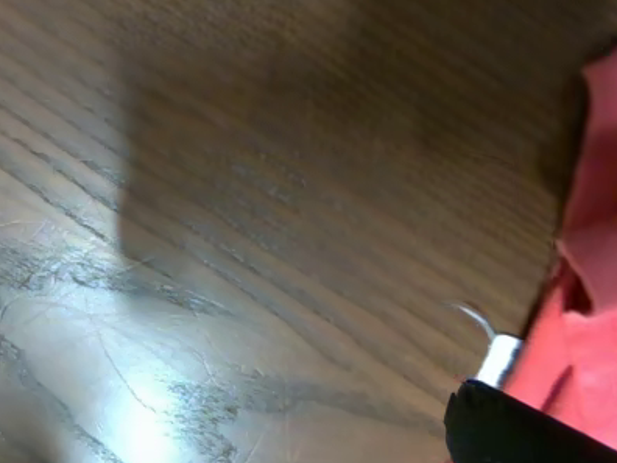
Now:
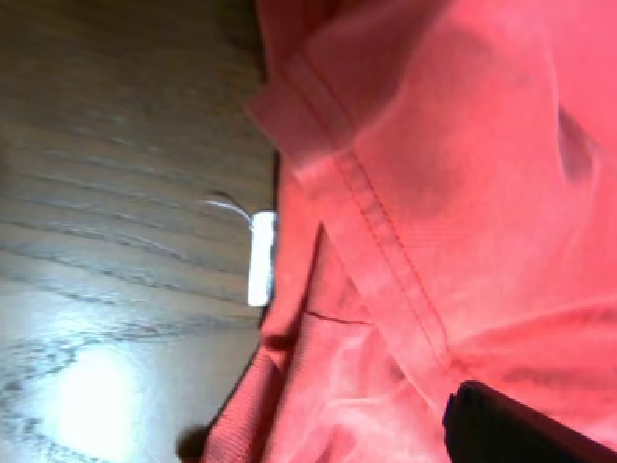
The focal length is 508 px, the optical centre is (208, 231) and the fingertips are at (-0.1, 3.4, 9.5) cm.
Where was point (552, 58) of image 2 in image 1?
out of view
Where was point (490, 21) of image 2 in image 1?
out of view
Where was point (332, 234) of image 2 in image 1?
[581, 382]
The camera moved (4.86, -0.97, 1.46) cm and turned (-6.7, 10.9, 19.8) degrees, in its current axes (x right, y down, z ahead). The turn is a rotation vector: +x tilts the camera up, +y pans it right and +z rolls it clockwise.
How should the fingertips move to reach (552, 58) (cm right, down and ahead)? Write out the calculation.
In image 1: out of view, so can't triangulate
Depth ≈ 16.1 cm
Right of the camera ≈ 11.1 cm
Down from the camera ≈ -5.6 cm
Offset = (right, down, depth) - fingertips = (11.1, -5.6, 16.1) - (-0.1, 3.4, 9.5) = (11.2, -9.0, 6.6) cm
Between the fingers? no
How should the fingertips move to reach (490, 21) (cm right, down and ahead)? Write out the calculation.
In image 1: out of view, so can't triangulate
Depth ≈ 14.5 cm
Right of the camera = (x - centre x) · depth / focal length = (490 - 208) · 14.5 / 508 = 8.0 cm
Down from the camera = (y - centre y) · depth / focal length = (21 - 231) · 14.5 / 508 = -6.0 cm
Offset = (right, down, depth) - fingertips = (8.0, -6.0, 14.5) - (-0.1, 3.4, 9.5) = (8.1, -9.4, 5.0) cm
Between the fingers? no
